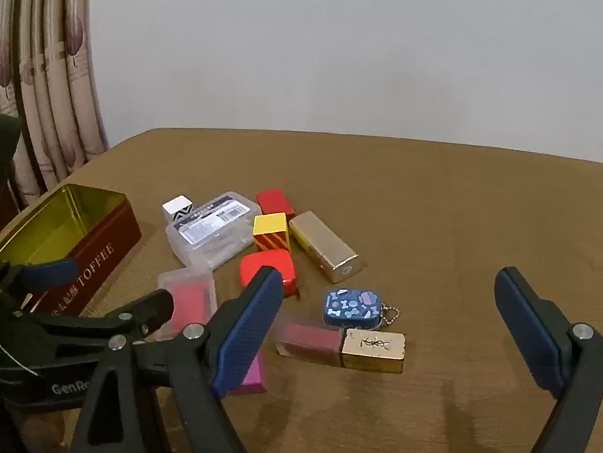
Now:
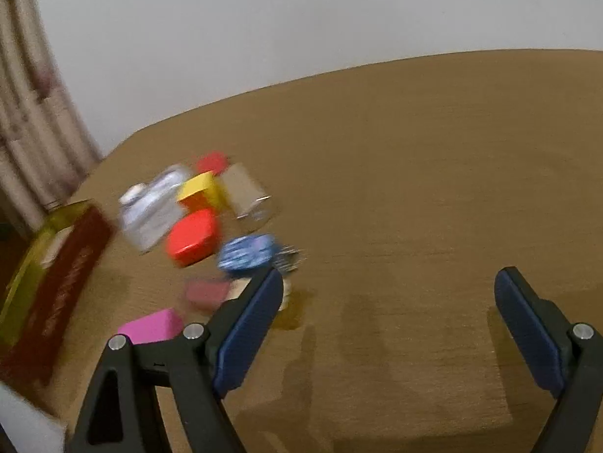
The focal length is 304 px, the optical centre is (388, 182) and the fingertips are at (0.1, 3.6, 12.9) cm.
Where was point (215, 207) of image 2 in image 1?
[288, 249]
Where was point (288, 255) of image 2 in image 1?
[384, 311]
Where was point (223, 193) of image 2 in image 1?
[297, 237]
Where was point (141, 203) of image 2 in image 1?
[201, 224]
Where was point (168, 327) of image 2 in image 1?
[260, 368]
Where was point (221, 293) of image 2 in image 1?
[332, 340]
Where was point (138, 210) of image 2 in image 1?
[200, 231]
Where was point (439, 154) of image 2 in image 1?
[503, 240]
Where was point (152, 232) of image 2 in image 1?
[210, 256]
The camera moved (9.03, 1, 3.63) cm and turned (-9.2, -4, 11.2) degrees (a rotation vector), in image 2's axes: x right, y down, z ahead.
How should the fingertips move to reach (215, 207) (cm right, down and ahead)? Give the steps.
Same point in image 1: (288, 249)
Lens distortion: too large to triangulate
Depth ≈ 22.8 cm
Right of the camera ≈ -14.8 cm
Down from the camera ≈ 2.1 cm
Offset = (right, down, depth) - fingertips = (-14.8, 2.1, 22.8) - (0.1, 3.6, 12.9) = (-14.9, -1.5, 9.9) cm
Would closing now pinch that exact spot? no
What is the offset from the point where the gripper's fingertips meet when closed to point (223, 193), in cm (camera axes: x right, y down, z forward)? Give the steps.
Same point in image 1: (297, 237)
Lens distortion: too large to triangulate
Depth ≈ 23.6 cm
Right of the camera ≈ -14.4 cm
Down from the camera ≈ 0.9 cm
Offset = (right, down, depth) - fingertips = (-14.4, 0.9, 23.6) - (0.1, 3.6, 12.9) = (-14.5, -2.7, 10.7) cm
Would closing now pinch that exact spot? no
